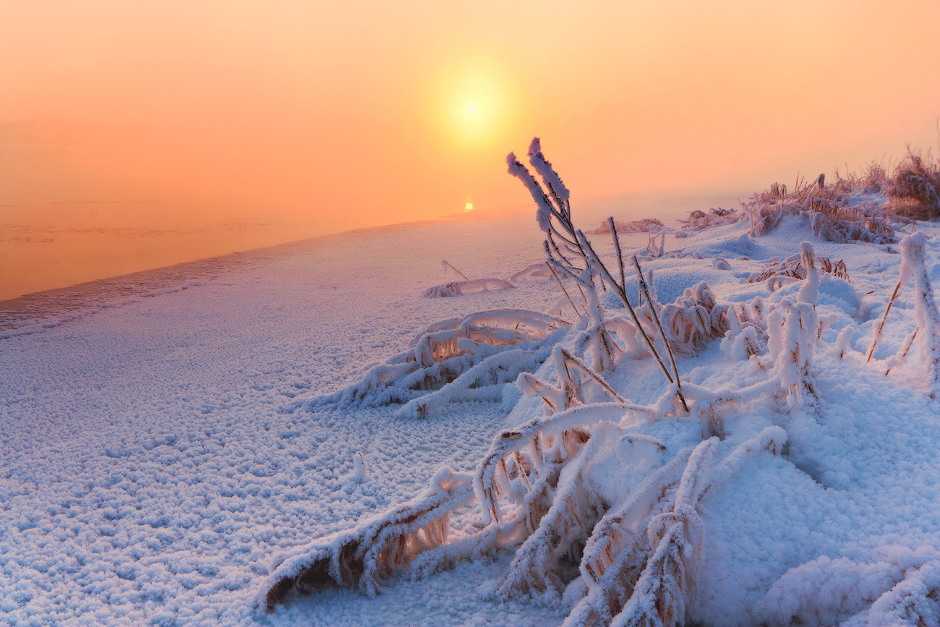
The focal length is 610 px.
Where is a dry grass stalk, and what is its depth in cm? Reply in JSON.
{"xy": [372, 543], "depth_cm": 92.8}
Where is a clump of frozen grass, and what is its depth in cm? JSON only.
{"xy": [455, 362], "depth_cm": 172.2}
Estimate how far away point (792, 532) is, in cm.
77.3
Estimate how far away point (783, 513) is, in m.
0.79
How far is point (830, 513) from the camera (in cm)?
78.1
